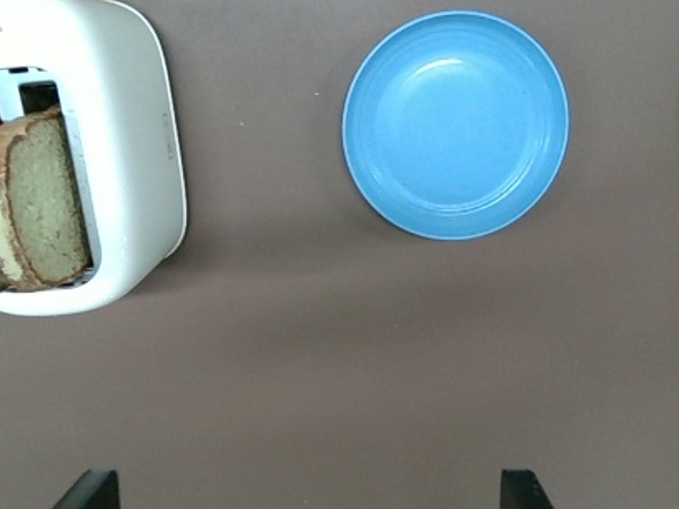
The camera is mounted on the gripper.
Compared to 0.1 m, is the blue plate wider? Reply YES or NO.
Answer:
YES.
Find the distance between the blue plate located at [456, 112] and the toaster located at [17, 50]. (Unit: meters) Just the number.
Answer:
0.351
